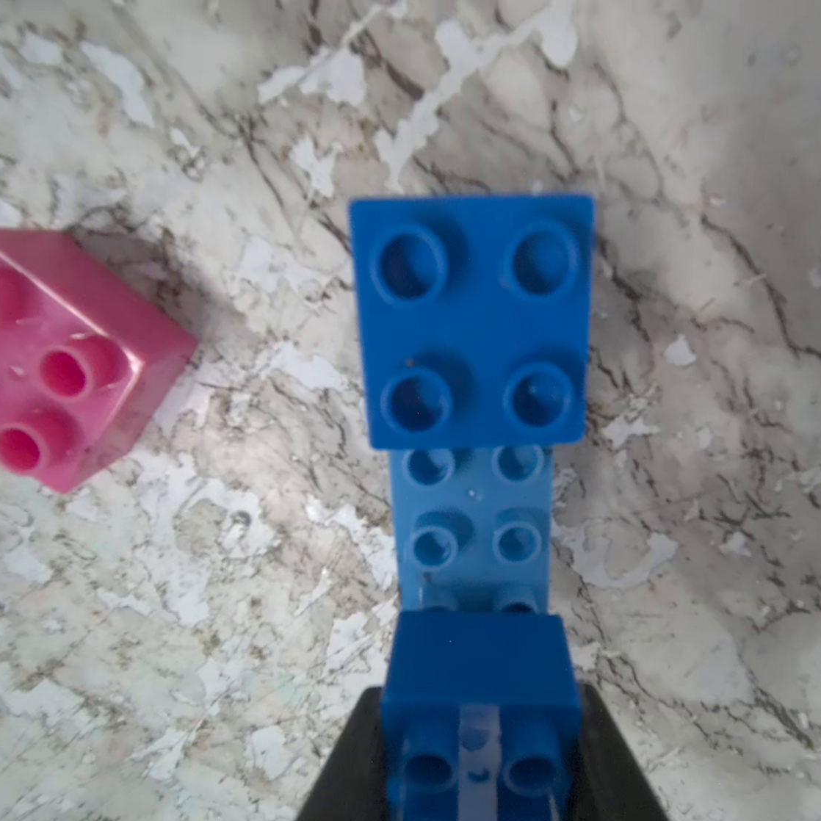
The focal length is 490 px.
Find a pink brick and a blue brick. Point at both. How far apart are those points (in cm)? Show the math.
Pink brick: at (43, 356), depth: about 7.9 cm
Blue brick: at (479, 711), depth: about 7.4 cm
Offset in the image plane: about 8.6 cm
Depth offset = 7.9 - 7.4 = 0.5 cm
Straight-line distance = sqrt(offset in the image plane^2 + depth offset^2) = sqrt(8.6^2 + 0.5^2) = 8.6 cm
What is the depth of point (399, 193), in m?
0.096
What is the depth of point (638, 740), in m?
0.144
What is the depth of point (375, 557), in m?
0.121
